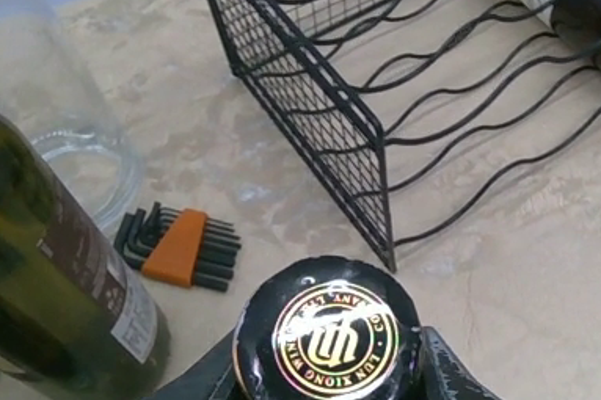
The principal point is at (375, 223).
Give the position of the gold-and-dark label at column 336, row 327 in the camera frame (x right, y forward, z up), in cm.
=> (-0.6, 10.7, -1.6)
